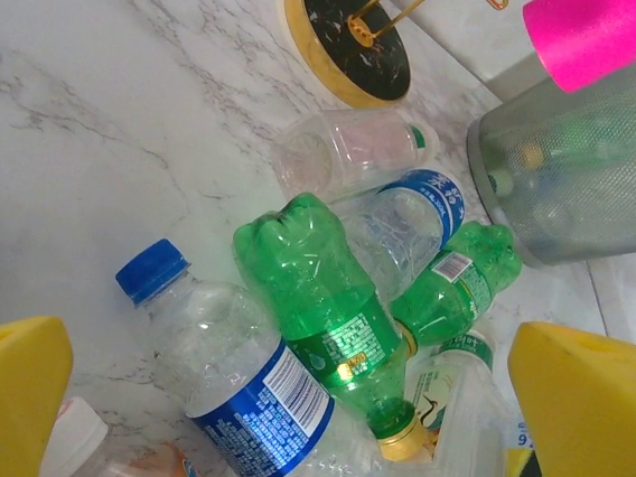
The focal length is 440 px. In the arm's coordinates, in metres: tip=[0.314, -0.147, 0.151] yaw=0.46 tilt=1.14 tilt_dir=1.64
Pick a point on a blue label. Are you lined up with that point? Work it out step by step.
Blue label: pixel (268, 427)
Going straight down, the gripper lands at: (85, 383)
Gap right in the image ≈ 0.063 m
Gap up in the image ≈ -0.015 m
Image right, in the arm's axes = (cos(yaw), sin(yaw)) = (cos(0.46), sin(0.46)) = (0.896, 0.444)
Image up, in the arm's axes = (-sin(yaw), cos(yaw)) = (-0.444, 0.896)
Move = gap right * image right + gap up * image up = 0.063 * (0.896, 0.444) + (-0.015) * (-0.444, 0.896) = (0.063, 0.015) m
Target = tip + move = (0.314, -0.147) + (0.063, 0.015) = (0.377, -0.132) m
Distance to move = sqrt(0.063^2 + 0.015^2) = 0.065 m
Lined up (within 0.02 m)? 0.065 >= 0.02, so no
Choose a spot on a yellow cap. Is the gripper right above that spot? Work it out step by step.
Yellow cap: pixel (407, 442)
Going straight down, the gripper lands at: (85, 383)
Gap right in the image ≈ 0.169 m
Gap up in the image ≈ -0.021 m
Image right, in the arm's axes = (cos(yaw), sin(yaw)) = (cos(0.46), sin(0.46)) = (0.896, 0.444)
Image up, in the arm's axes = (-sin(yaw), cos(yaw)) = (-0.444, 0.896)
Move = gap right * image right + gap up * image up = 0.169 * (0.896, 0.444) + (-0.021) * (-0.444, 0.896) = (0.161, 0.056) m
Target = tip + move = (0.314, -0.147) + (0.161, 0.056) = (0.475, -0.091) m
Distance to move = sqrt(0.161^2 + 0.056^2) = 0.170 m
Lined up (within 0.02 m)? 0.170 >= 0.02, so no
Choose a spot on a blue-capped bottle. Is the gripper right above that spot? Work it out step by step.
Blue-capped bottle: pixel (223, 359)
Going straight down, the gripper lands at: (85, 383)
Gap right in the image ≈ 0.041 m
Gap up in the image ≈ 0.010 m
Image right, in the arm's axes = (cos(yaw), sin(yaw)) = (cos(0.46), sin(0.46)) = (0.896, 0.444)
Image up, in the arm's axes = (-sin(yaw), cos(yaw)) = (-0.444, 0.896)
Move = gap right * image right + gap up * image up = 0.041 * (0.896, 0.444) + 0.010 * (-0.444, 0.896) = (0.032, 0.027) m
Target = tip + move = (0.314, -0.147) + (0.032, 0.027) = (0.346, -0.120) m
Distance to move = sqrt(0.032^2 + 0.027^2) = 0.042 m
Lined up (within 0.02 m)? 0.042 >= 0.02, so no
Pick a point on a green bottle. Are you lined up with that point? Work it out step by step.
Green bottle: pixel (477, 264)
Going straight down, the gripper lands at: (85, 383)
Gap right in the image ≈ 0.246 m
Gap up in the image ≈ 0.098 m
Image right, in the arm's axes = (cos(yaw), sin(yaw)) = (cos(0.46), sin(0.46)) = (0.896, 0.444)
Image up, in the arm's axes = (-sin(yaw), cos(yaw)) = (-0.444, 0.896)
Move = gap right * image right + gap up * image up = 0.246 * (0.896, 0.444) + 0.098 * (-0.444, 0.896) = (0.177, 0.197) m
Target = tip + move = (0.314, -0.147) + (0.177, 0.197) = (0.491, 0.050) m
Distance to move = sqrt(0.177^2 + 0.197^2) = 0.265 m
Lined up (within 0.02 m)? 0.265 >= 0.02, so no
